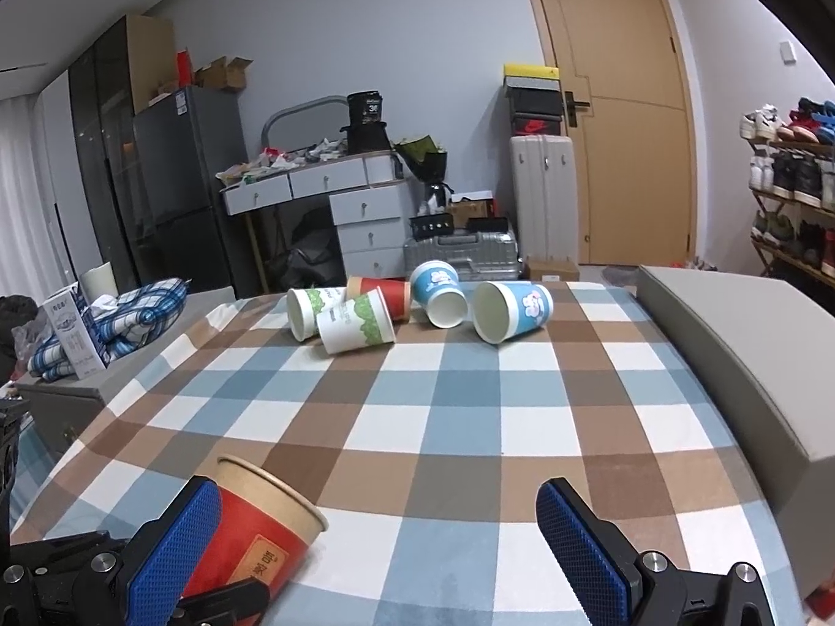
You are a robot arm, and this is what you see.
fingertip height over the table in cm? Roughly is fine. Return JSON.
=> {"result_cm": 11}
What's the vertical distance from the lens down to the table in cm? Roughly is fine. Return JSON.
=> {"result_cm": 20}
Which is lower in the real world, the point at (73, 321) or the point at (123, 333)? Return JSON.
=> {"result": "point at (123, 333)"}
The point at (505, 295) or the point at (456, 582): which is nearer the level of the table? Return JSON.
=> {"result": "point at (456, 582)"}
